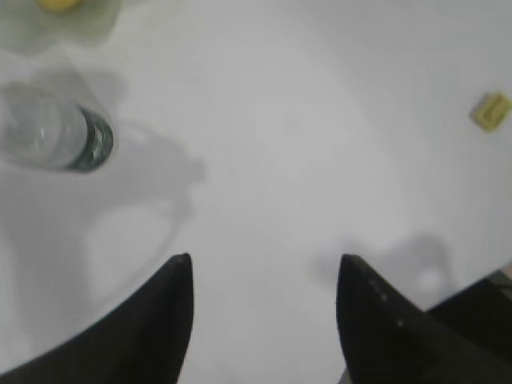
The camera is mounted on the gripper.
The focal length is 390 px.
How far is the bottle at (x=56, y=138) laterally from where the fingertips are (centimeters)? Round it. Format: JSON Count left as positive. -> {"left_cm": 14}
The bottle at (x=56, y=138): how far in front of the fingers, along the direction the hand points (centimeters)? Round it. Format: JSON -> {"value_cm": 16}
